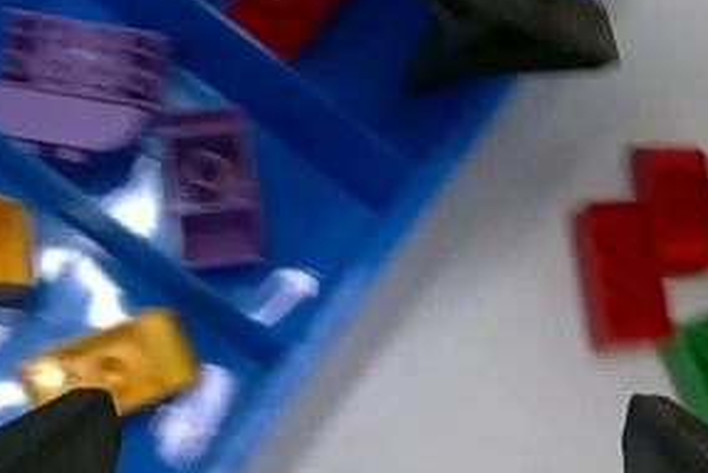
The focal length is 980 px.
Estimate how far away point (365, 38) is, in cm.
43.0
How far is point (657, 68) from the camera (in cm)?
47.2
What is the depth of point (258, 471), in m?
0.386
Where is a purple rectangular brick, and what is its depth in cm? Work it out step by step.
Position in the image: (211, 174)
Edge pixels: (205, 109), (219, 267)
Span in the image = √((219 - 205)² + (267 - 109)²) = 159 px
True span ≈ 6.0 cm
Distance = focal length × true span / span in the image = 980 × 6.0 / 159 = 37.0 cm
